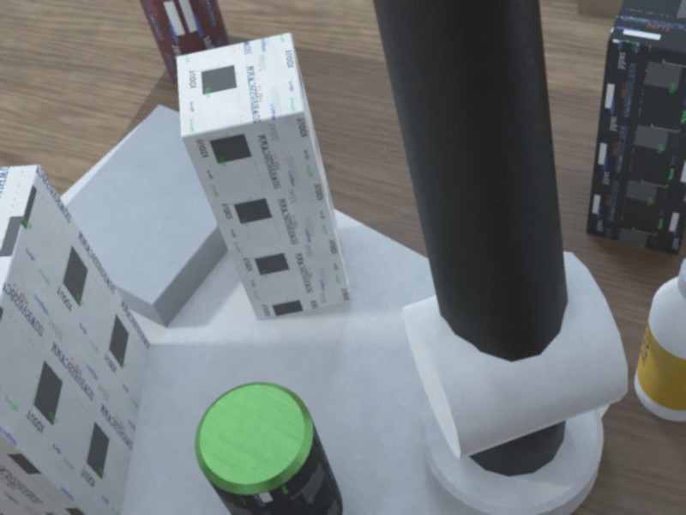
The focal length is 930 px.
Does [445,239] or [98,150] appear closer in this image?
[445,239]

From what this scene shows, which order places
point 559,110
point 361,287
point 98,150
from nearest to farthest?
1. point 361,287
2. point 559,110
3. point 98,150

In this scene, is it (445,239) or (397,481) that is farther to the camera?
(397,481)

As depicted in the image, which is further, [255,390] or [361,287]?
[361,287]

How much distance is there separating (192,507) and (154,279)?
0.17 meters

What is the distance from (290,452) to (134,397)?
0.20m

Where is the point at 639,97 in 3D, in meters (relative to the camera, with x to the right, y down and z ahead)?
(0.181, -0.098, 0.570)

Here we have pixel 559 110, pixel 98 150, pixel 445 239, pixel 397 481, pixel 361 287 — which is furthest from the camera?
pixel 98 150

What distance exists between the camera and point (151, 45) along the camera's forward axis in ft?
6.90

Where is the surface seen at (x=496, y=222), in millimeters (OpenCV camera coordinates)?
(67, -15, 410)

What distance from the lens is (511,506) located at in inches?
21.71

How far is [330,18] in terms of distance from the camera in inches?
81.40

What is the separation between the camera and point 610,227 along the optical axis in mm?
680

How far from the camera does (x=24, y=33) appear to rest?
7.187 feet

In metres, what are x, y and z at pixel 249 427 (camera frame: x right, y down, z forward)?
(-0.051, 0.092, 0.509)

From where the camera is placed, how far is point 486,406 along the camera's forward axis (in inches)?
18.32

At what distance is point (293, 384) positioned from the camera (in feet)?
2.16

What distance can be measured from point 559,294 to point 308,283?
247 millimetres

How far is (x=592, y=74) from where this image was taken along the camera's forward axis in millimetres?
1859

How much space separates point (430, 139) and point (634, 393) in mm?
311

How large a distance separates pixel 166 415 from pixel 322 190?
0.665 ft

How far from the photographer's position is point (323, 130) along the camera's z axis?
31.43 inches

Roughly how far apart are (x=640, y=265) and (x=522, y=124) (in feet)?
1.08
